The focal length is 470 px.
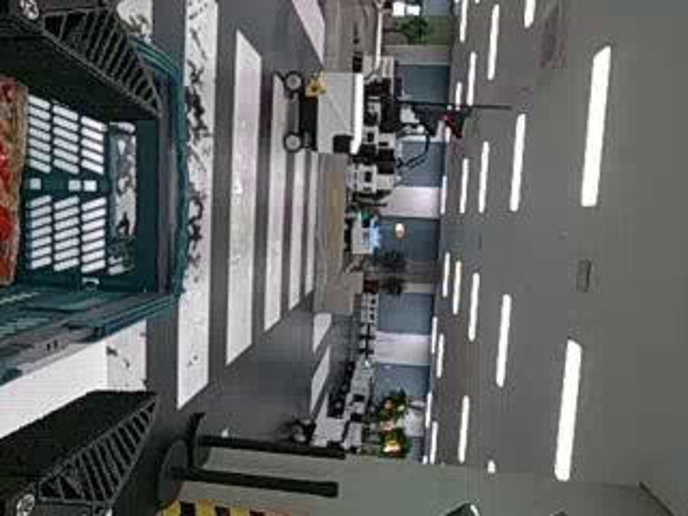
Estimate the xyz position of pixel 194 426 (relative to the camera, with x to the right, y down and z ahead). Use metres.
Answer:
(-0.870, 0.985, 2.696)

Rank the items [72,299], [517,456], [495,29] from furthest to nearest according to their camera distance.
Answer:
[495,29]
[517,456]
[72,299]

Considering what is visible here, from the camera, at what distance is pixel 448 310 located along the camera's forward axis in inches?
469.51

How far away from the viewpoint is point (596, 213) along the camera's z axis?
3764 mm

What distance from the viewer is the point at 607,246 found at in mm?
3556

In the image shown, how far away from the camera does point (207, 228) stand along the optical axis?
8.912ft

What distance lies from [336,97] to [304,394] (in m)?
3.986

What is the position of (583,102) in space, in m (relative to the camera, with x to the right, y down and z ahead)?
(2.150, -1.402, 4.190)

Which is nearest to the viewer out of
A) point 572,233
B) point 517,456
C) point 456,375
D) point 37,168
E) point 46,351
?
point 46,351

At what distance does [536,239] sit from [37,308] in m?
5.547

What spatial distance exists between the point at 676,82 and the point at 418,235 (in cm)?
1124.2

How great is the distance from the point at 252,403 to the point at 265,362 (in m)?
0.437

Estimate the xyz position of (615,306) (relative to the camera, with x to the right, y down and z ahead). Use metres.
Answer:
(1.939, 0.346, 3.344)

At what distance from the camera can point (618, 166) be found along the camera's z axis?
346.2 centimetres

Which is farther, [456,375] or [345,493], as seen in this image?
[456,375]

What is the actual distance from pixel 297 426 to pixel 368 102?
19.275ft

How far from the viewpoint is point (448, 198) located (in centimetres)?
1331.1

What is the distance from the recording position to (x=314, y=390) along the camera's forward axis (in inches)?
291.90

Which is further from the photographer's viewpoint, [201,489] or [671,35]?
[671,35]

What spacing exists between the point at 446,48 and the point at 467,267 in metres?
7.497

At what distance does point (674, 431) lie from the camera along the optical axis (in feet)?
8.531

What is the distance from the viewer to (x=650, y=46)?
122.67 inches

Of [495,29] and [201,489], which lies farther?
[495,29]
